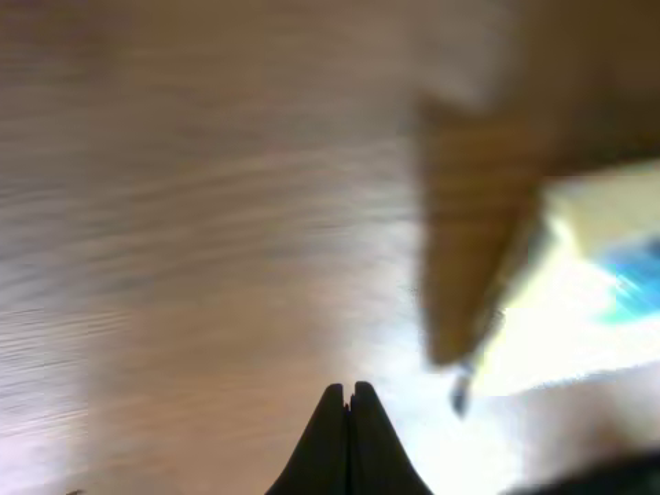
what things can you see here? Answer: a brown surface, a pale object with a blue patch, a black gripper tip
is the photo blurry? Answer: yes, quite blurry
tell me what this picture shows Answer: a blurry close-up of a brown wooden-looking surface with a pale yellow and white object with a blue patch on the right, and a dark pointed gripper tip at the bottom.
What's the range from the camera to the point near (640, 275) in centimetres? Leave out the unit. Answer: 14.2
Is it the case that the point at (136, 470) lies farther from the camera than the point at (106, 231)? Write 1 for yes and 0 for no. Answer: 1
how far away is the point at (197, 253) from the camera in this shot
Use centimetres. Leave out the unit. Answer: 14.2
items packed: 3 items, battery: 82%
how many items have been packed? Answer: 3 items
